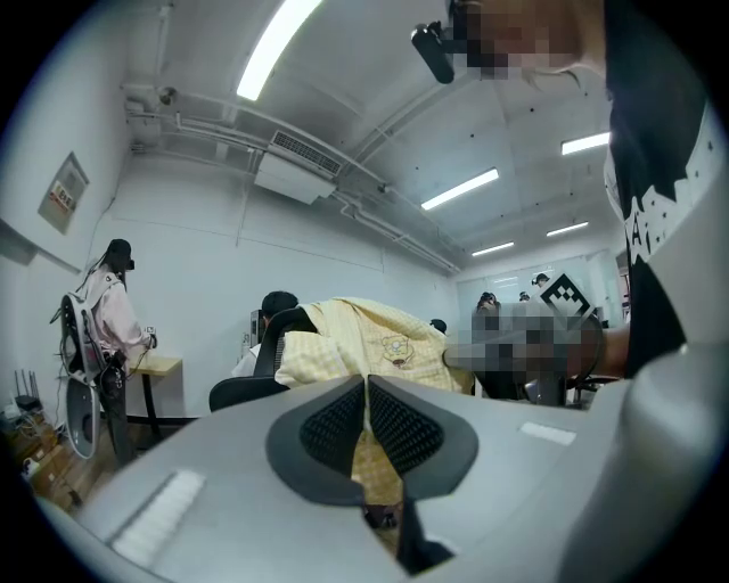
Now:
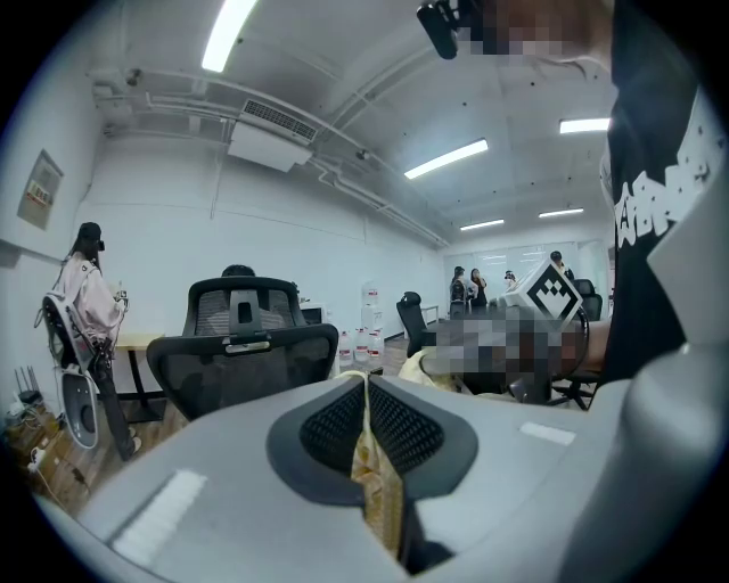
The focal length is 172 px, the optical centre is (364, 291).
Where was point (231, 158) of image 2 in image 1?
[258, 189]
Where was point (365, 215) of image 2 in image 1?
[381, 246]
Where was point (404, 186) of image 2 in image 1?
[419, 216]
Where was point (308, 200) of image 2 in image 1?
[329, 232]
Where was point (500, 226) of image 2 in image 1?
[510, 248]
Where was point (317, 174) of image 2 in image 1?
[339, 207]
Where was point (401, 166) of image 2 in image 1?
[417, 198]
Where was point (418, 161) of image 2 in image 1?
[433, 192]
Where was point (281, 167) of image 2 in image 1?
[305, 200]
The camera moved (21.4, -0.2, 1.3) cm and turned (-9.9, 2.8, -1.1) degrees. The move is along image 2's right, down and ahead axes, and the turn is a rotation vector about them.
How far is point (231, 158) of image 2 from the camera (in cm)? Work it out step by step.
Same point in image 1: (258, 189)
Lens distortion: too large to triangulate
Depth by eye ≈ 161.2 cm
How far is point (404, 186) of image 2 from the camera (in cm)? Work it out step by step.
Same point in image 1: (419, 216)
Lens distortion: too large to triangulate
Depth by eye ≈ 357.4 cm
